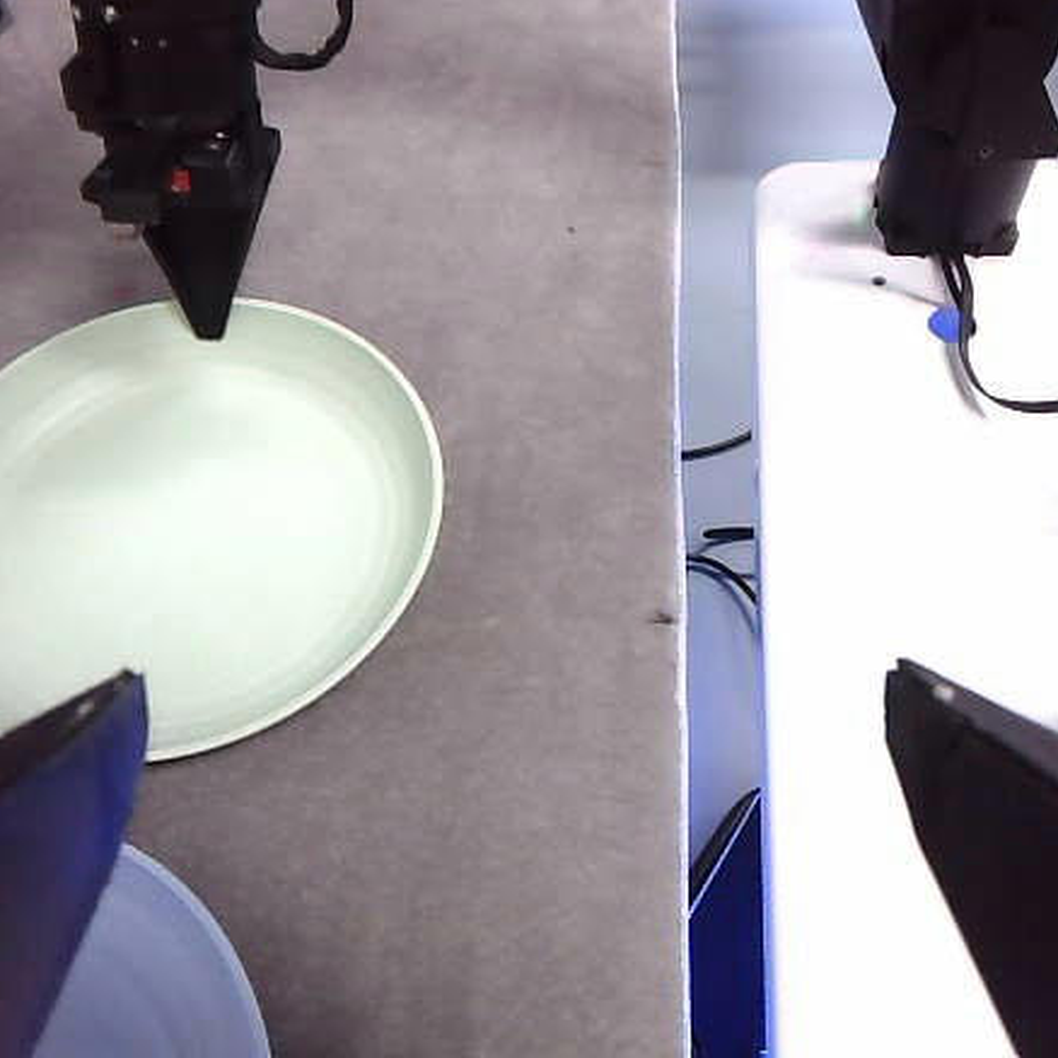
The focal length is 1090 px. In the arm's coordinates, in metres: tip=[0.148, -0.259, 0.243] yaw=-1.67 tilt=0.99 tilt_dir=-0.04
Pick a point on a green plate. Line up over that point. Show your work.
Green plate: pixel (165, 527)
Going straight down, the gripper lands at: (601, 1043)
Error right in the image ≈ -0.159 m
Error up in the image ≈ 0.180 m
Image right, in the arm's axes = (cos(yaw), sin(yaw)) = (cos(-1.67), sin(-1.67)) = (-0.099, -0.995)
Image up, in the arm's axes = (-sin(yaw), cos(yaw)) = (0.995, -0.099)
Move = error right · image right + error up · image up = -0.159 · (-0.099, -0.995) + 0.180 · (0.995, -0.099) = (0.195, 0.140) m
Target = tip + move = (0.148, -0.259) + (0.195, 0.140) = (0.343, -0.119) m
Distance to move = √(0.195² + 0.140²) = 0.240 m
Already lined up (within 0.02 m)? 0.240 ≥ 0.02, so no
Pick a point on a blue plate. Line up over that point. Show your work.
Blue plate: pixel (165, 989)
Going straight down, the gripper lands at: (601, 1043)
Error right in the image ≈ -0.126 m
Error up in the image ≈ 0.014 m
Image right, in the arm's axes = (cos(yaw), sin(yaw)) = (cos(-1.67), sin(-1.67)) = (-0.099, -0.995)
Image up, in the arm's axes = (-sin(yaw), cos(yaw)) = (0.995, -0.099)
Move = error right · image right + error up · image up = -0.126 · (-0.099, -0.995) + 0.014 · (0.995, -0.099) = (0.026, 0.124) m
Target = tip + move = (0.148, -0.259) + (0.026, 0.124) = (0.174, -0.135) m
Distance to move = √(0.026² + 0.124²) = 0.127 m
Already lined up (within 0.02 m)? 0.127 ≥ 0.02, so no
